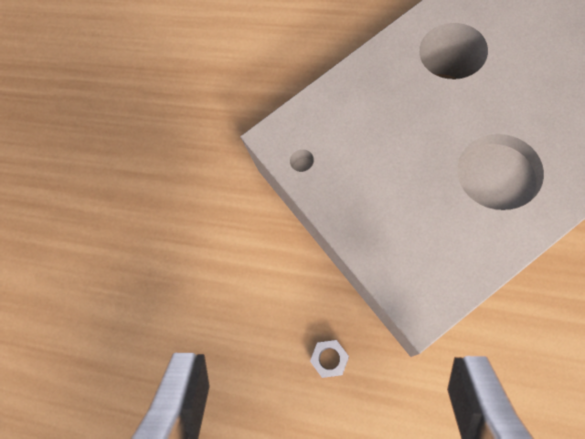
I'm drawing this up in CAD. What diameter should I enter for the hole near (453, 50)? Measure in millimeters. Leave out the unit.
31

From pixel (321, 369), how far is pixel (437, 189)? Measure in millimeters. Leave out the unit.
99

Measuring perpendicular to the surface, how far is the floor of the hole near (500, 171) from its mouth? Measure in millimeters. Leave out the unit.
10

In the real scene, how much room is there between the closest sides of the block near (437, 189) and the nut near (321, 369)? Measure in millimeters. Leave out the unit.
23

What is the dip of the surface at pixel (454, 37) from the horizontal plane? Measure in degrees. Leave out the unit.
90

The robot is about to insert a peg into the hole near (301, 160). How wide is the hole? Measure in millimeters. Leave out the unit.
11

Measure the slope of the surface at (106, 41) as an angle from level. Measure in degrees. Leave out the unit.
0

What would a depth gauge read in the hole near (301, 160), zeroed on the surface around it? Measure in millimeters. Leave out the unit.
10

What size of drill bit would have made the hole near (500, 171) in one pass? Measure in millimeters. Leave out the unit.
36

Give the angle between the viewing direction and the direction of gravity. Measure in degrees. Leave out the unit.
19

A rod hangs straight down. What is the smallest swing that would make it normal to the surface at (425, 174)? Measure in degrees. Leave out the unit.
0

